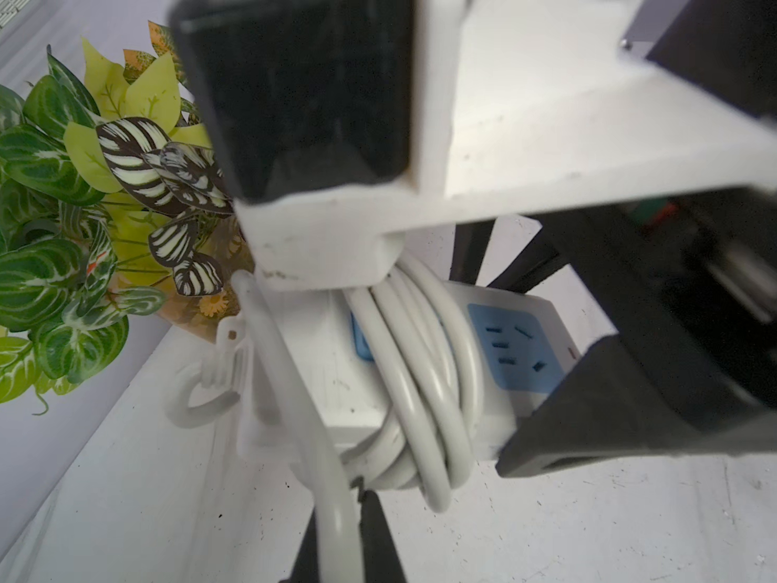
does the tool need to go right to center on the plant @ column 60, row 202 no
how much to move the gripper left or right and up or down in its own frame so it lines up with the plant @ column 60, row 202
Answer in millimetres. 170 mm left; 47 mm up.
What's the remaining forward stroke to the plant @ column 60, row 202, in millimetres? Approximately 150 mm.
